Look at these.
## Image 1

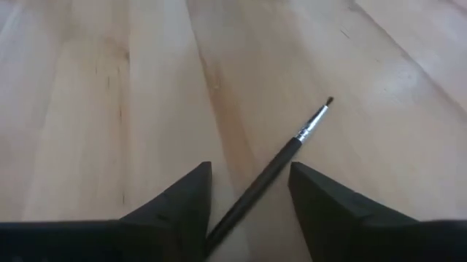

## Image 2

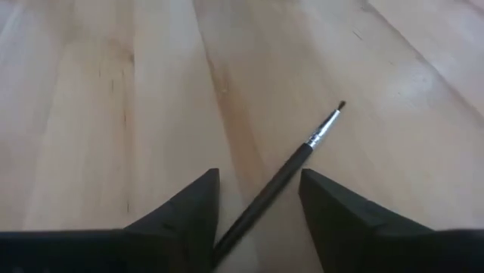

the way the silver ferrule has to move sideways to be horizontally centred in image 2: left.
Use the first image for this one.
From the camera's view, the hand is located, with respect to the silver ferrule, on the left.
